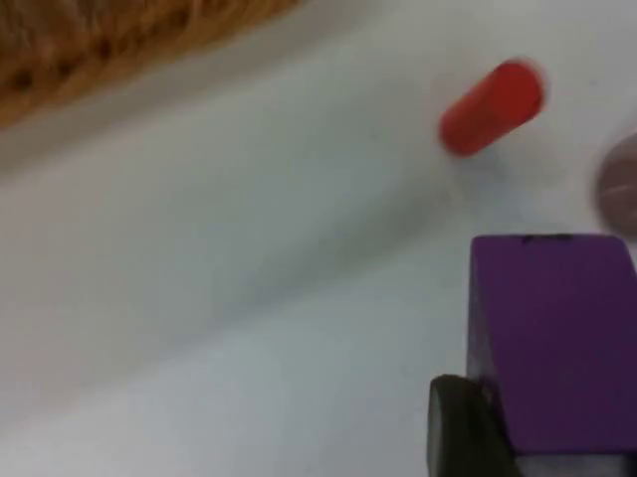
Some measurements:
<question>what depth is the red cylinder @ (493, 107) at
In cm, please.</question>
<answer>28.3</answer>
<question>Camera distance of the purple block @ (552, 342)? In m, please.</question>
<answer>0.114</answer>
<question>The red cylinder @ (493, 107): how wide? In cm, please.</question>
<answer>2.7</answer>
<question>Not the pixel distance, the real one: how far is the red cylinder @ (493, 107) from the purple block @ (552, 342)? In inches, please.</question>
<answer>7.6</answer>
